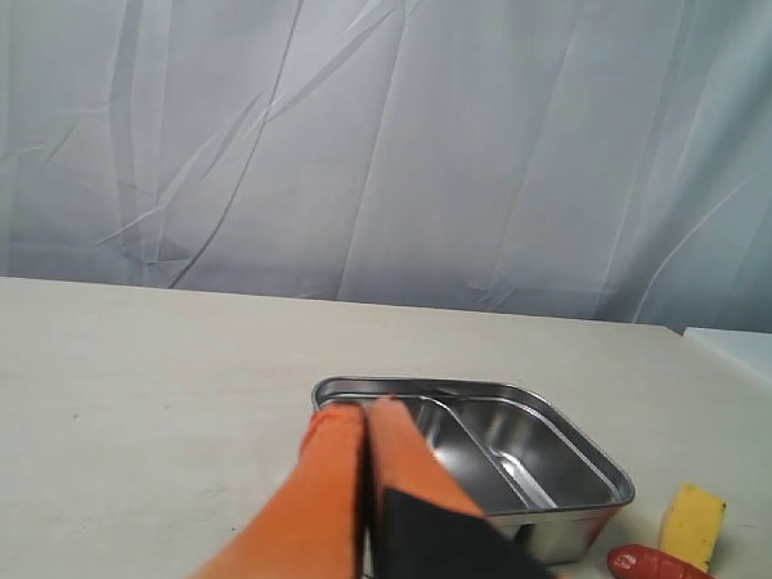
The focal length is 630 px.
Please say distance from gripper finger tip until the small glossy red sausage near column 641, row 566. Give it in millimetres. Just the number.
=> 398
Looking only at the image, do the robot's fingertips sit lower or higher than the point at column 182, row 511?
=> higher
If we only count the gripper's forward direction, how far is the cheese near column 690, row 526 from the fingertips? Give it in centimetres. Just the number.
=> 26.7
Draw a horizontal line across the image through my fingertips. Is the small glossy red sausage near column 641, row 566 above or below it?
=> below
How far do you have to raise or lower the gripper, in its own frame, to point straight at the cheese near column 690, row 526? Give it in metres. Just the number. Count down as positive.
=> 0.255
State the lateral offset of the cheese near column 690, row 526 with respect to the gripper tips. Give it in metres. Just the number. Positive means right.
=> 0.236
